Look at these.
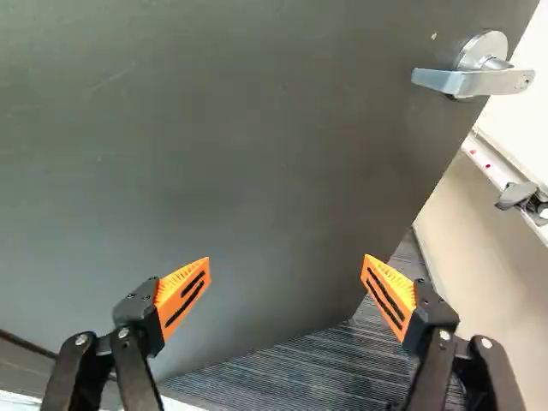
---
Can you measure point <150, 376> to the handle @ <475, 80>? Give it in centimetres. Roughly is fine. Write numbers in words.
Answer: Thirty-five centimetres
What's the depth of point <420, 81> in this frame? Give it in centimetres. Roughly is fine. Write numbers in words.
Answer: Twenty-four centimetres
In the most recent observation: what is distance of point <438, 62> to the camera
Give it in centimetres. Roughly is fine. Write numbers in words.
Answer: Twenty-five centimetres
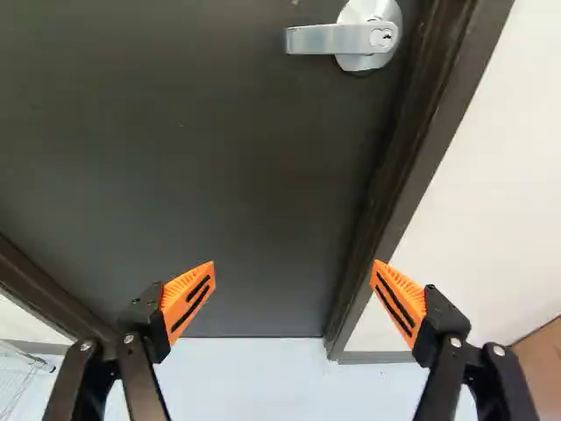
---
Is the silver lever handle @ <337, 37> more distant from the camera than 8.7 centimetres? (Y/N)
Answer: Y
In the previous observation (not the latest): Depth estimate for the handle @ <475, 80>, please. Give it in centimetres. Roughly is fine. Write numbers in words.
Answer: Twenty-one centimetres
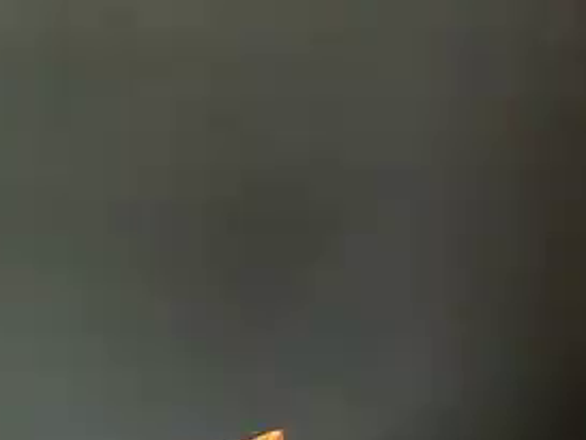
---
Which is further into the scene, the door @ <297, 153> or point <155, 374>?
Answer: Point <155, 374>
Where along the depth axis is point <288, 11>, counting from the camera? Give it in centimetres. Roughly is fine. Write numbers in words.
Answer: Forty-three centimetres
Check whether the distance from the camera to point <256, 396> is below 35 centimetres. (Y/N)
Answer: N
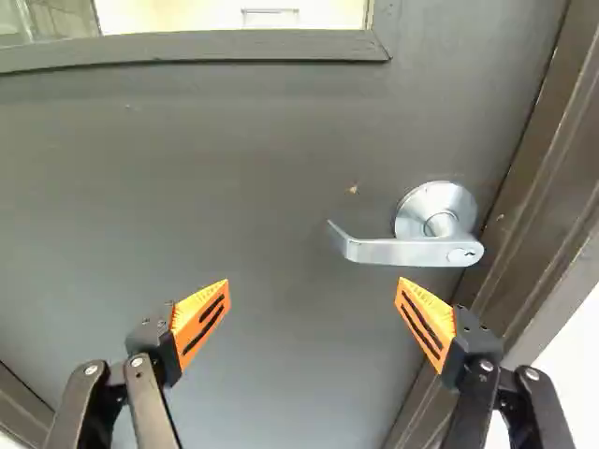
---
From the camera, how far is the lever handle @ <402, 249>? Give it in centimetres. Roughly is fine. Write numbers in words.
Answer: Nineteen centimetres
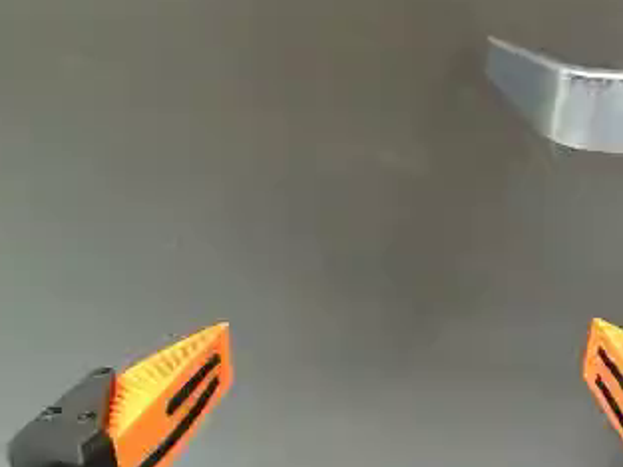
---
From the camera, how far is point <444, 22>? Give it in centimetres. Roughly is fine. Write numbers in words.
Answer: Seventeen centimetres
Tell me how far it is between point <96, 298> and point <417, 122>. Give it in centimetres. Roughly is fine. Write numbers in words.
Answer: Twenty-two centimetres
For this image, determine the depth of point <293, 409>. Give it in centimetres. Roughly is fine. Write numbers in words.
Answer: Thirty-four centimetres
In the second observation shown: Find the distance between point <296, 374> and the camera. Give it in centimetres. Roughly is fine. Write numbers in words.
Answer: Eighty-five centimetres
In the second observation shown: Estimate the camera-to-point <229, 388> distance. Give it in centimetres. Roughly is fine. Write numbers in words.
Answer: Eighty-one centimetres
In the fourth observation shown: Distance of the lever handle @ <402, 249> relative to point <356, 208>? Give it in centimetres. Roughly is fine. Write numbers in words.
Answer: Seven centimetres
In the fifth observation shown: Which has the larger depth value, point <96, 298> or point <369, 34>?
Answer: Point <96, 298>
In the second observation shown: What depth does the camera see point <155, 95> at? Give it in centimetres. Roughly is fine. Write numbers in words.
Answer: Thirty-one centimetres
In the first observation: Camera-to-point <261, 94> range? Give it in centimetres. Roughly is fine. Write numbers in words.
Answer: Twenty-three centimetres
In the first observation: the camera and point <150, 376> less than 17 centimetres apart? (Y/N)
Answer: Y
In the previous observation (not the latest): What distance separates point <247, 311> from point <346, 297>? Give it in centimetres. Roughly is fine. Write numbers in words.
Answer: Fifteen centimetres
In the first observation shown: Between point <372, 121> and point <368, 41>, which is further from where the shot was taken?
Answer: Point <372, 121>
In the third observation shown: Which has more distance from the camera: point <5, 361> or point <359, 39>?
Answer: Point <5, 361>
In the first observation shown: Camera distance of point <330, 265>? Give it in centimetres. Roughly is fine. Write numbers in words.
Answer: Fifty-four centimetres
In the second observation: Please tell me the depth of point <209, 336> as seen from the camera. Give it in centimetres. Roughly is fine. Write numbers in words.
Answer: Ninety-two centimetres
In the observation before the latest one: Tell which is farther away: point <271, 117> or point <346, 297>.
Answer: Point <346, 297>
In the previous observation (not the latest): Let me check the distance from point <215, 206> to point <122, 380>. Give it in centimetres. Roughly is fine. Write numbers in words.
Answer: Eighteen centimetres
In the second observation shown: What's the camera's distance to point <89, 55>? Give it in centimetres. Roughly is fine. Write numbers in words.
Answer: Twenty-seven centimetres
